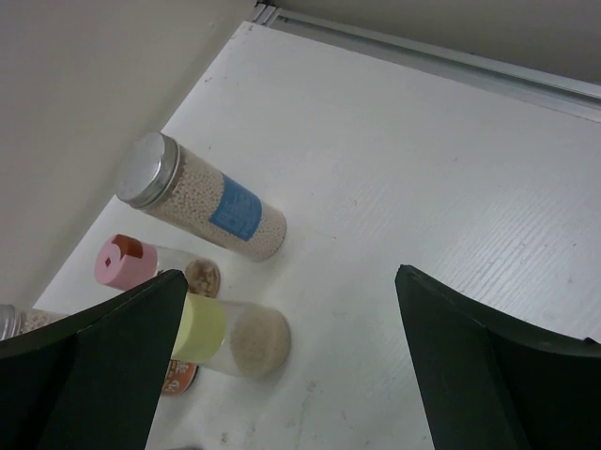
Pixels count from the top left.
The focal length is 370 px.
(1) What's the actual width across the grey-lidded jar at pixel (165, 182)?
Solution: 54 mm
(2) Measure the grey-lidded jar at pixel (165, 182) for me, longest side.
Solution: 156 mm
(3) If you measured straight from the silver cap at pixel (148, 168) to the grey-lidded jar at pixel (165, 182) with a ruler, what would you get?
Solution: 16 mm
